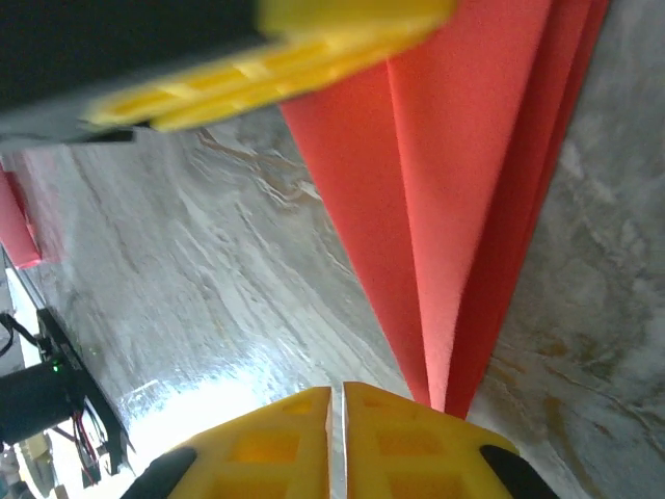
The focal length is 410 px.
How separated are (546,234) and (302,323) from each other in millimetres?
81

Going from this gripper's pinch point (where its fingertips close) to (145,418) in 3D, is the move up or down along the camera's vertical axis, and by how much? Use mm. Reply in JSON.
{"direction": "down", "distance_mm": 81}

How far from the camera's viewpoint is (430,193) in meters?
0.087

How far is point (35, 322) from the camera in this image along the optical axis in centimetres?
50.9

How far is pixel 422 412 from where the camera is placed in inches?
2.95

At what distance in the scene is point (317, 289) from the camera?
12.4 centimetres

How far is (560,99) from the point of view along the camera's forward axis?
6.8 cm

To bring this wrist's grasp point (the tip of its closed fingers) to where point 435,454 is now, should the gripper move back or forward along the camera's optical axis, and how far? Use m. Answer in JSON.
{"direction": "back", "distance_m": 0.029}

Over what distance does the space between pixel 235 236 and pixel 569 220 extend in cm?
11.0

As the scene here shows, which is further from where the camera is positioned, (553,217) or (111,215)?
(111,215)

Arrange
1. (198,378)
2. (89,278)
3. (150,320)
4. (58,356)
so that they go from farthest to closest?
(58,356), (89,278), (150,320), (198,378)

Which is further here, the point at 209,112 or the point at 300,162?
the point at 300,162

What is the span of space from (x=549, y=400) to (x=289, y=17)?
3.30 inches

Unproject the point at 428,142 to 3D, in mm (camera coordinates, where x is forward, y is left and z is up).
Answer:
(84, -20, 22)

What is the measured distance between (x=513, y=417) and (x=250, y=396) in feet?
0.366

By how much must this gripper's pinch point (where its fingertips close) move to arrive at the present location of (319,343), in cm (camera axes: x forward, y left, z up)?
(3.6, 0.6, 0.6)

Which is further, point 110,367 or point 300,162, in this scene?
point 110,367

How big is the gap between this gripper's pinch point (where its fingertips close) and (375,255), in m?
0.037

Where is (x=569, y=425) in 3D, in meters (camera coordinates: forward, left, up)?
(0.080, -0.047, -0.035)

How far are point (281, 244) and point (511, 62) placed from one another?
84 mm

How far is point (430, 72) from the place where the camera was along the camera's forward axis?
80mm

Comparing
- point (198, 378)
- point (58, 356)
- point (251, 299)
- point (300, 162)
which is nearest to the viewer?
point (300, 162)

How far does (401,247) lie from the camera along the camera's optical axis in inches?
3.83

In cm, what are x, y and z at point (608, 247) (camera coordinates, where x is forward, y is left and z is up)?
(6.9, -4.7, 0.0)

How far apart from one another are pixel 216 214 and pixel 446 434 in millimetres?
117

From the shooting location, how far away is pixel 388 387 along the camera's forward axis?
4.43 inches

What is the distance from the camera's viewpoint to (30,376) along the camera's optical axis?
0.370 meters
